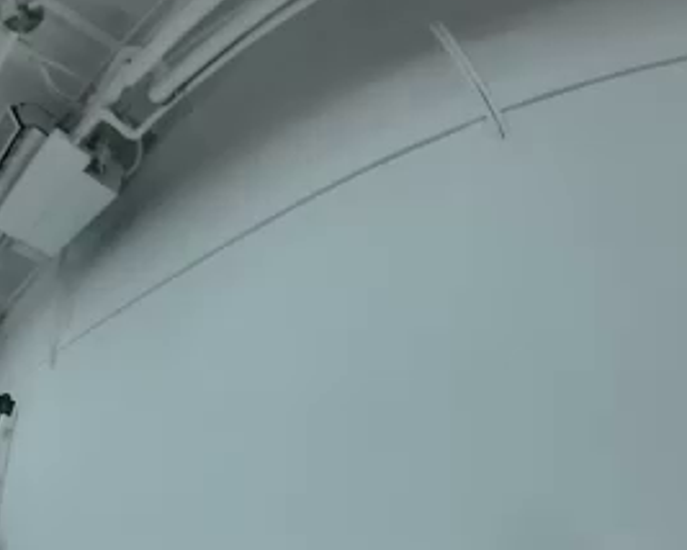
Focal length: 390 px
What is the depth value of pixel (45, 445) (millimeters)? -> 1392
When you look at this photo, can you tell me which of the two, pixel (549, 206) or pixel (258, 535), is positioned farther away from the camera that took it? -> pixel (549, 206)
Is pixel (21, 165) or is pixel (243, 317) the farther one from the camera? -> pixel (21, 165)
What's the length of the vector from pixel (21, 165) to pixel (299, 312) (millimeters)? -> 1698
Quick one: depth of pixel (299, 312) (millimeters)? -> 1074
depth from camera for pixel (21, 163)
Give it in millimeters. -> 1581
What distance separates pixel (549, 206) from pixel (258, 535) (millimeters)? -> 1014
